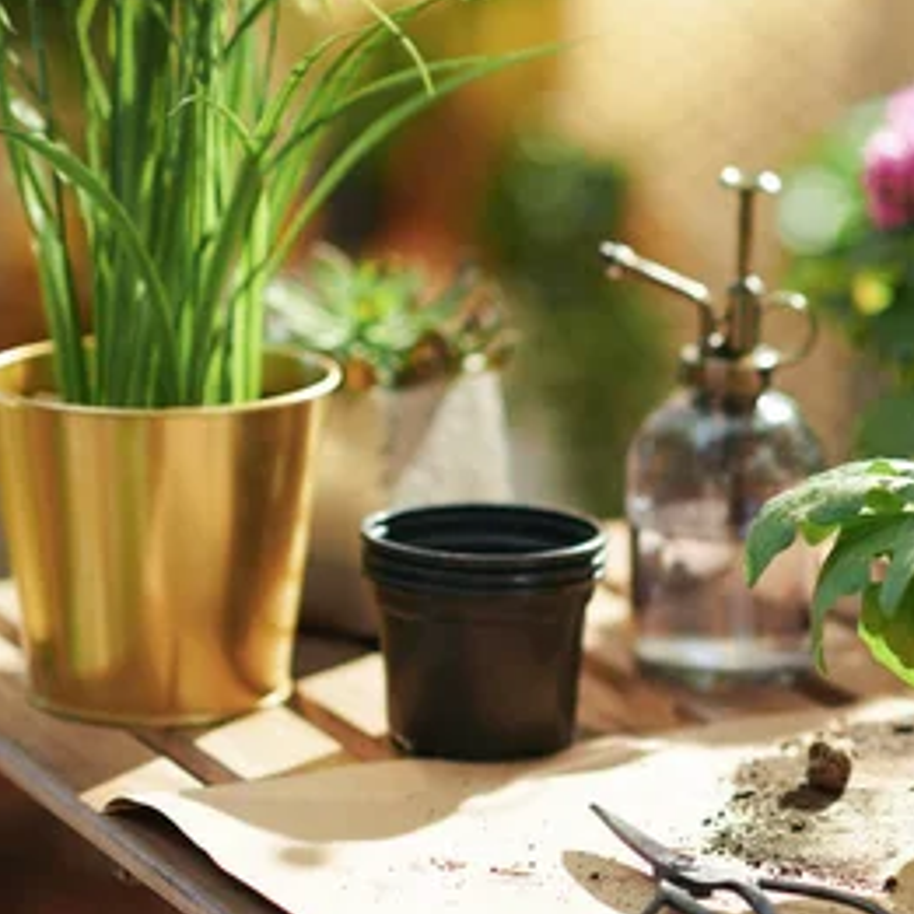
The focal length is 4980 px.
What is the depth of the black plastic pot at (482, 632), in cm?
214.8
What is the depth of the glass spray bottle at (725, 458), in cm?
231.4
